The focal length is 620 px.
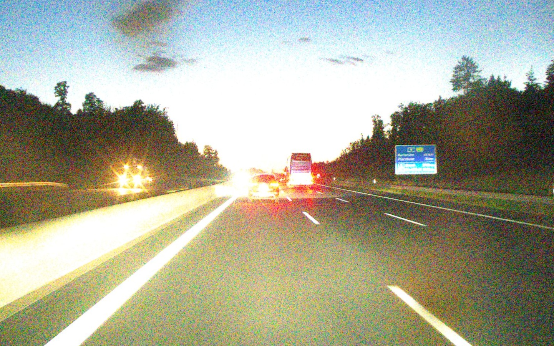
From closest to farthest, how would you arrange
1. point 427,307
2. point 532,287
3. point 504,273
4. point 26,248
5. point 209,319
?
1. point 209,319
2. point 427,307
3. point 26,248
4. point 532,287
5. point 504,273

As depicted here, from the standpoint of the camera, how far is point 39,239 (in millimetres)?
8638

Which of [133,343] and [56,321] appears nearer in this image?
[133,343]

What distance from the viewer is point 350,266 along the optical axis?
10.8 meters

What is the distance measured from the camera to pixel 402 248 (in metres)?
13.5

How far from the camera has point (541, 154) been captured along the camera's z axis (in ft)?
181

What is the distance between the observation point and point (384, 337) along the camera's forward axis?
239 inches

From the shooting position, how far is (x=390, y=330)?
635cm

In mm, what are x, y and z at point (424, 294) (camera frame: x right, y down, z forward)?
(1966, 1548, 8304)

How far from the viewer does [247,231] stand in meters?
17.5

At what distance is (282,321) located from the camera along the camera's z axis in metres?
6.66

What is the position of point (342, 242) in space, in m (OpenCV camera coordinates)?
(1.56, 1.58, 14.75)

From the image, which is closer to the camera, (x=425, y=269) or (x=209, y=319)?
(x=209, y=319)

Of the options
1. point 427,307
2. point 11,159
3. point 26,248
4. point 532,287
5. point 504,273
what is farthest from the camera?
point 11,159

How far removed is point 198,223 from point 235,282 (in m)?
10.5

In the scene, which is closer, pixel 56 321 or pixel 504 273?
pixel 56 321

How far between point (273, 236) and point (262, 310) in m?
8.78

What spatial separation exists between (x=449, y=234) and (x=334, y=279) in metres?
8.78

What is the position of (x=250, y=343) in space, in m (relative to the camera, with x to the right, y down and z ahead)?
(-0.25, 1.55, 5.91)

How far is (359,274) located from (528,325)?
11.9ft

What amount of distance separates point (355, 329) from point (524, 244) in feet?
32.9

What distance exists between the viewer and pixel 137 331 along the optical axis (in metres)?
6.15

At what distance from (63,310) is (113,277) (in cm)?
225
